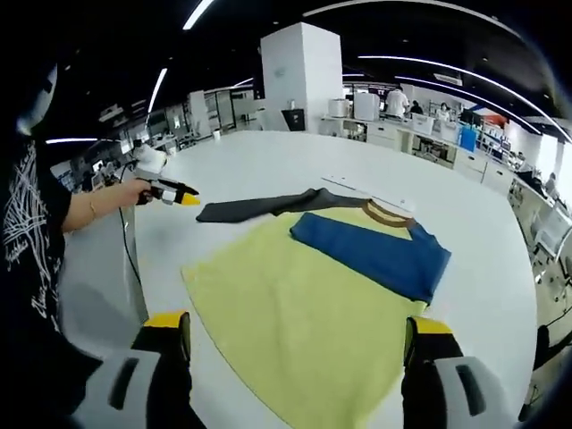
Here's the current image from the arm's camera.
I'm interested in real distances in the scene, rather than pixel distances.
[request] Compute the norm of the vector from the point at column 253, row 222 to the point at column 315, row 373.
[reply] Just about 321 mm.
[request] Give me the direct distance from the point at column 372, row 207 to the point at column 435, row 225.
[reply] 170 mm
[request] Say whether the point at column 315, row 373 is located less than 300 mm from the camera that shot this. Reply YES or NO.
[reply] YES
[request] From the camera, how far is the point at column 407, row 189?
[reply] The depth is 504 mm.
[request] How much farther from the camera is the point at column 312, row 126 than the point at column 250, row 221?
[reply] 2031 mm more distance.
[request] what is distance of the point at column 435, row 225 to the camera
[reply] It's about 360 mm away.
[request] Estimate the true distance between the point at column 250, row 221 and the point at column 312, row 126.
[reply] 2538 mm or so.
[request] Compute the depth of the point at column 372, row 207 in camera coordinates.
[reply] I'd say 419 mm.
